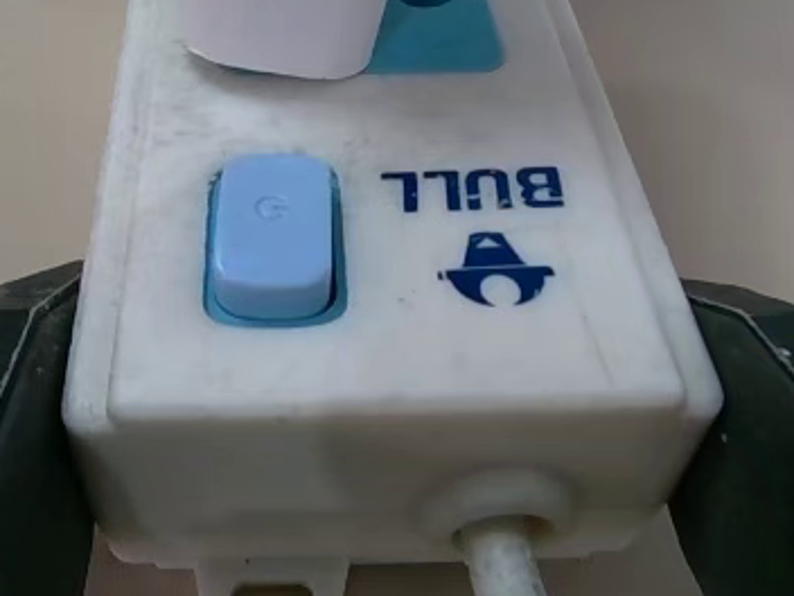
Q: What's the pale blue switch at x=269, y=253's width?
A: around 0.01 meters
